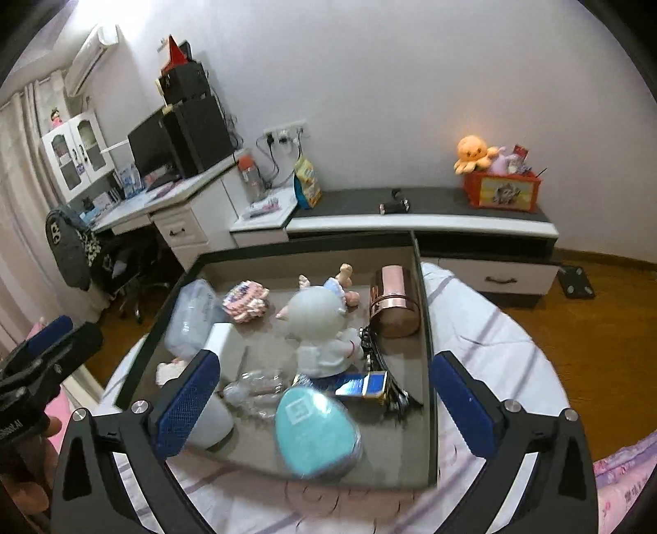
Does the copper cup located at (393, 306) or the teal egg-shaped case located at (313, 433) sit farther from the camera? Answer: The copper cup.
Does the white charger block located at (224, 344) or the blue packet located at (361, 383) sit farther from the camera? Answer: The white charger block.
Does the spot at (168, 94) or the dark tray located at (426, 328) sit farther from the camera? Answer: The spot at (168, 94).
Does the spot at (449, 188) or the white round-headed figurine located at (322, 328) sit farther from the camera? Answer: The spot at (449, 188).
Does the spot at (181, 250) or the spot at (332, 107) sit farther from the camera? Answer: The spot at (181, 250).
Does the spot at (122, 202) or the spot at (427, 348) sit farther from the camera? Answer: The spot at (122, 202).
How far does the camera sit from the spot at (250, 299)? No need to be exact. Spell it out. Answer: Twenty-seven centimetres.
Any idea how far the white round-headed figurine located at (322, 328) is from the copper cup located at (393, 306)? No need to be exact. Spell it out. Answer: Six centimetres.
